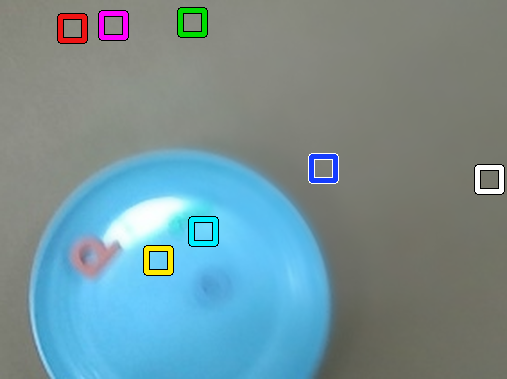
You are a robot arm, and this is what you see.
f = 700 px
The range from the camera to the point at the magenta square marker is 19.1 inches.
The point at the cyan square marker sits 19.0 inches from the camera.
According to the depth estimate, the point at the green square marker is 19.3 inches from the camera.
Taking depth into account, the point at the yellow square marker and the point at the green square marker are 6.7 inches apart.
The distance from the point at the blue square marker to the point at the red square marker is 8.1 inches.
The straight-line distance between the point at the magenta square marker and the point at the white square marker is 11.2 inches.
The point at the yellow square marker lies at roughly 18.8 inches from the camera.
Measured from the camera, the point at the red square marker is 18.9 inches away.
